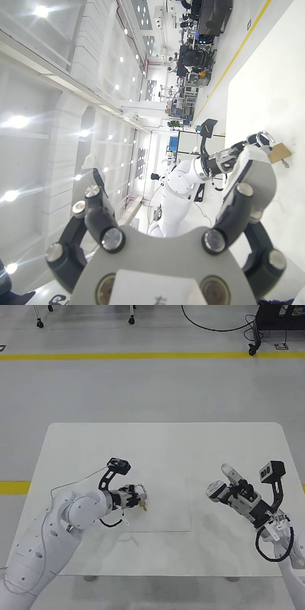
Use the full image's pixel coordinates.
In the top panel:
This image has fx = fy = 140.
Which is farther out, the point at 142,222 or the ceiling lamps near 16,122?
The point at 142,222 is further away.

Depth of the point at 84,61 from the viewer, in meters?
The camera is 3.394 m from the point at 84,61.

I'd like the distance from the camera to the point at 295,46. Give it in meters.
0.260 m.

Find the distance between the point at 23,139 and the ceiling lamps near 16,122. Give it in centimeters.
Looks like 33.2 cm.

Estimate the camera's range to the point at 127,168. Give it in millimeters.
It's 6351 mm away.

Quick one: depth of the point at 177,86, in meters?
The depth is 5.456 m.

